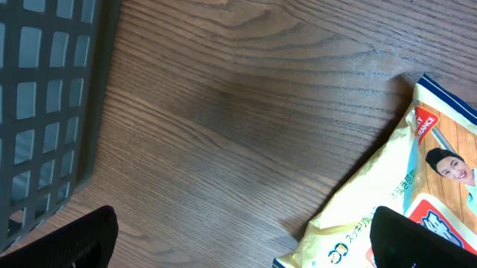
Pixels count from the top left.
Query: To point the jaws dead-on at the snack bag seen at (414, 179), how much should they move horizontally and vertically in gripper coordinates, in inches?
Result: 5.3 right and 1.6 down
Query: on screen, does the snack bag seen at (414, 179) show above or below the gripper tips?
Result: above
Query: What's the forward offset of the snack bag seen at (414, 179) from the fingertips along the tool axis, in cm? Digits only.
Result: 8.0
